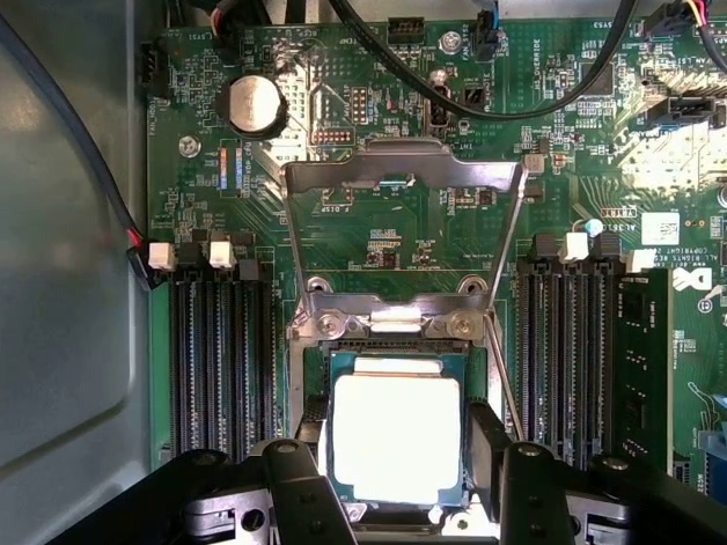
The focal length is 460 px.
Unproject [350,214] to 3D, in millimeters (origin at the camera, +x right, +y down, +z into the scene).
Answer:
(-5, -21, 164)

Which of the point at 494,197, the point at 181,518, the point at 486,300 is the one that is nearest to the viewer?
the point at 181,518

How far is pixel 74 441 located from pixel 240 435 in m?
0.053

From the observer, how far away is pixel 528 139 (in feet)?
0.531

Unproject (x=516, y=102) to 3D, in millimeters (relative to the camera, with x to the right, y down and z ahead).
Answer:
(54, -60, 162)

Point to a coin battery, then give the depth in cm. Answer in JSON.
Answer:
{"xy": [255, 105], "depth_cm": 16.0}

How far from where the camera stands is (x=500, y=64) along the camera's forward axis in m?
0.162

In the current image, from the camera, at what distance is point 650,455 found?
5.41 inches

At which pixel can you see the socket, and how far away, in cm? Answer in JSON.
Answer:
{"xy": [390, 326], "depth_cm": 15.7}

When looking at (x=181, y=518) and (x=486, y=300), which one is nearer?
(x=181, y=518)

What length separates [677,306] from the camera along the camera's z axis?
161mm

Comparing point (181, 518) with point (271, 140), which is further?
point (271, 140)

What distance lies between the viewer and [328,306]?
15.8 cm

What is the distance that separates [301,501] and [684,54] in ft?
0.618

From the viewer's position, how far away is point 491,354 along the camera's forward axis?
161 mm

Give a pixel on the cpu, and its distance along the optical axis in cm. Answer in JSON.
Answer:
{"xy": [395, 437], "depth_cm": 15.3}

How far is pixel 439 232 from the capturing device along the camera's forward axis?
163mm

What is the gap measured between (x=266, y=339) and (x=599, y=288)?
0.118 m

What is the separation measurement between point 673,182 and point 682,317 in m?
0.048

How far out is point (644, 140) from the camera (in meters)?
0.161
